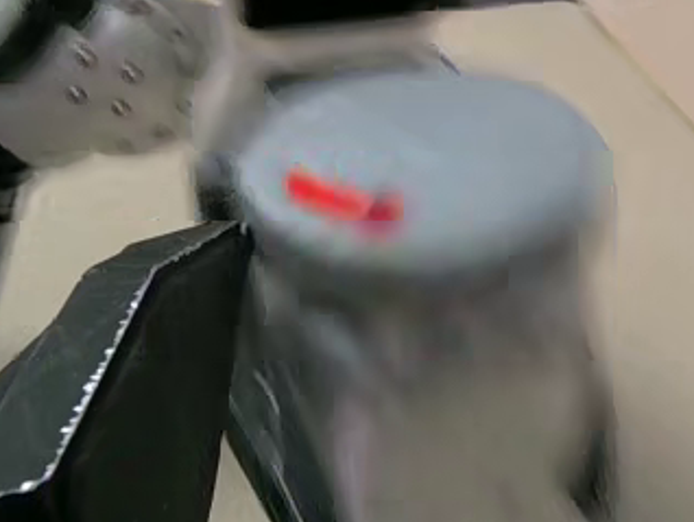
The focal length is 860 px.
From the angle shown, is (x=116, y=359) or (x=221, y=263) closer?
(x=116, y=359)

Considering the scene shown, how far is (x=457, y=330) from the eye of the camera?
0.095 meters

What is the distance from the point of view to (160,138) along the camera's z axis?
9.77 inches

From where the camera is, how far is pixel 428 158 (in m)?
0.102

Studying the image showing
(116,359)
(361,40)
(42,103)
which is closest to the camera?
(116,359)

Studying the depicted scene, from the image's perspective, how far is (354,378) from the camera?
0.099 m

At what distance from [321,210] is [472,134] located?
0.024 meters

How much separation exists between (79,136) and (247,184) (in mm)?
159

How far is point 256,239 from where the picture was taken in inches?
3.98

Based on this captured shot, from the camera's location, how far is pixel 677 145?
1.554 ft

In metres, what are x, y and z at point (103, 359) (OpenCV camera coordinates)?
(-0.018, 0.007, 0.069)

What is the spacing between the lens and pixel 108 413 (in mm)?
66

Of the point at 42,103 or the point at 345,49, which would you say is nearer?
the point at 345,49

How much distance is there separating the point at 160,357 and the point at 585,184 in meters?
0.052

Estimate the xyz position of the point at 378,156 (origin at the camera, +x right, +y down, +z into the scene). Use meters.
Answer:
(0.004, -0.013, 0.103)

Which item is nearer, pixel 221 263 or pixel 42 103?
pixel 221 263

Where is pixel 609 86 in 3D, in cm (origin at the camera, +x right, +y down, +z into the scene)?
(16.8, -11.2, 53.0)

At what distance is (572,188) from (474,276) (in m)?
0.018

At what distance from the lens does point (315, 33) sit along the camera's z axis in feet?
0.533

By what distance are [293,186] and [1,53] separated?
0.164 meters

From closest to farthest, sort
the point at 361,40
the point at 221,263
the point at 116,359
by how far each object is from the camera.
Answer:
1. the point at 116,359
2. the point at 221,263
3. the point at 361,40

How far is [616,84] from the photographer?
20.99 inches

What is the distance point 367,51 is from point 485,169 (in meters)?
0.078
